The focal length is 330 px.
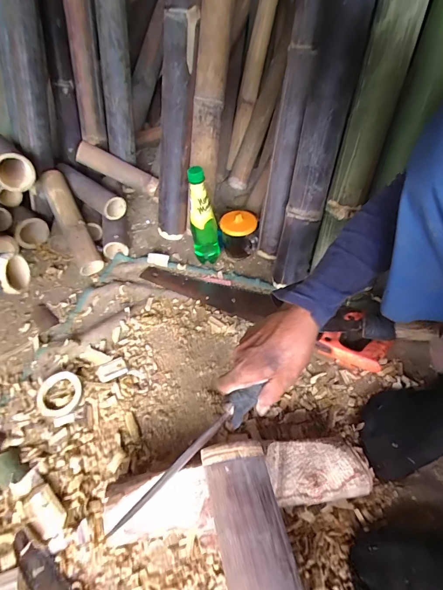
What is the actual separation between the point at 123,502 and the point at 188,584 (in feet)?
0.40

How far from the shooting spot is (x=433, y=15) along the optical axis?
45.9 cm

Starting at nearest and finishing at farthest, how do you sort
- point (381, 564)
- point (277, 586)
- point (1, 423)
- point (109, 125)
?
point (277, 586) → point (381, 564) → point (1, 423) → point (109, 125)

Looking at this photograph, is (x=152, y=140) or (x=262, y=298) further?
(x=152, y=140)

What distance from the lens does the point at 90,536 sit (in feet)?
1.38

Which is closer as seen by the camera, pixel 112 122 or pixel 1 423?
pixel 1 423

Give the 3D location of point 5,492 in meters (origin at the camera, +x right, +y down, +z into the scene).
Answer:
(-0.299, 0.274, 0.455)

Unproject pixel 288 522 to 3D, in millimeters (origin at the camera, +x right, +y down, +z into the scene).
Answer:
(86, 292, 422)

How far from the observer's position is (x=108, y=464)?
18.78 inches

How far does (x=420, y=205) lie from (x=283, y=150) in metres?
0.42

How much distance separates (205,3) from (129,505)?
31.36 inches

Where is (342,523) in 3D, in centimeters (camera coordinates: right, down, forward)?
(15.5, 29.2, 42.1)

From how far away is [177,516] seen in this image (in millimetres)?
394

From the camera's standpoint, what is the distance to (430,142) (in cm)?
23.1

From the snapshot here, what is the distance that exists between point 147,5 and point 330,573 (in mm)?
1387

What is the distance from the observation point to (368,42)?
49.3 centimetres

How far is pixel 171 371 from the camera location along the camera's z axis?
0.58 metres

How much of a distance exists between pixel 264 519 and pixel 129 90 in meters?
0.94

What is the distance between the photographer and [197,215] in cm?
64.2

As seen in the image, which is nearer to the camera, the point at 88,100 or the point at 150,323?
the point at 150,323

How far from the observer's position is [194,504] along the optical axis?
1.318ft

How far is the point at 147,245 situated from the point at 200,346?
1.030 ft

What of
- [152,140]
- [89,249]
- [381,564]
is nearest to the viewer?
[381,564]
